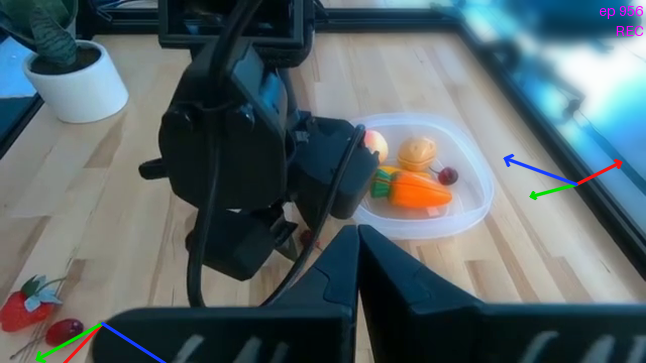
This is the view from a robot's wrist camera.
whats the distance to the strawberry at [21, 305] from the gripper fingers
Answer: Roughly 32.4 centimeters.
